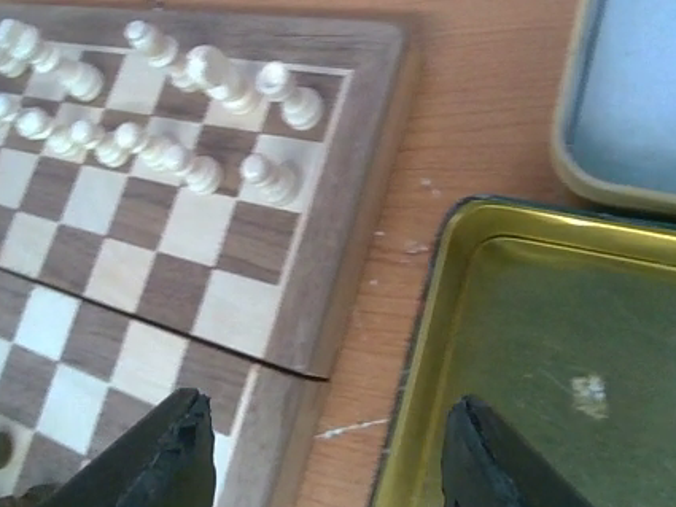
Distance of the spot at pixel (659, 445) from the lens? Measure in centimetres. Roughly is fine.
Somewhere near 20 cm.
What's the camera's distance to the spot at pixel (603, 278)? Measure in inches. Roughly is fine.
It's 9 in away.
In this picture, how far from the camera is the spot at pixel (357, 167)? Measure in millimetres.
Maybe 238 mm.
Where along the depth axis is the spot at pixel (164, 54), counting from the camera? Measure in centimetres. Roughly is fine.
The spot at pixel (164, 54) sits about 26 cm away.
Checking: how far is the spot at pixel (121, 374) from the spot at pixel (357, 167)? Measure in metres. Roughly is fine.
Roughly 0.13 m in a straight line.
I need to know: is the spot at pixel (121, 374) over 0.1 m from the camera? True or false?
True.
